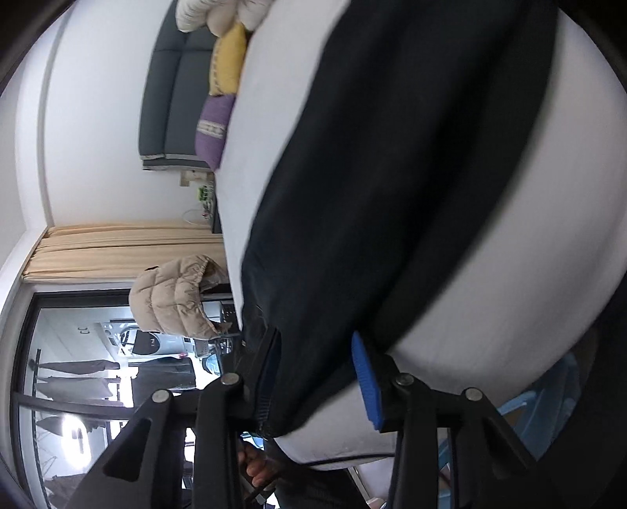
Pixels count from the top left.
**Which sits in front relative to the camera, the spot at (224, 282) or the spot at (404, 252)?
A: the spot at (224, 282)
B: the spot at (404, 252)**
B: the spot at (404, 252)

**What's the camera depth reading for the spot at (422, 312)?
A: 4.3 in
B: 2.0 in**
A: 4.3 in

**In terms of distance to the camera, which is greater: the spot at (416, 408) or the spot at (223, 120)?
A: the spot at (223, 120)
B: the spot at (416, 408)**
A: the spot at (223, 120)

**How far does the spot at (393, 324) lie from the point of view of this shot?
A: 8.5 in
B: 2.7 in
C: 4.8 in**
C: 4.8 in

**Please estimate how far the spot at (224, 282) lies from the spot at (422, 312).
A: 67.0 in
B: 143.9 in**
A: 67.0 in

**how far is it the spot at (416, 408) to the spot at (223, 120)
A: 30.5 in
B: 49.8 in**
B: 49.8 in

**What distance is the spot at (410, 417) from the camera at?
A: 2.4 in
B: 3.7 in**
A: 2.4 in

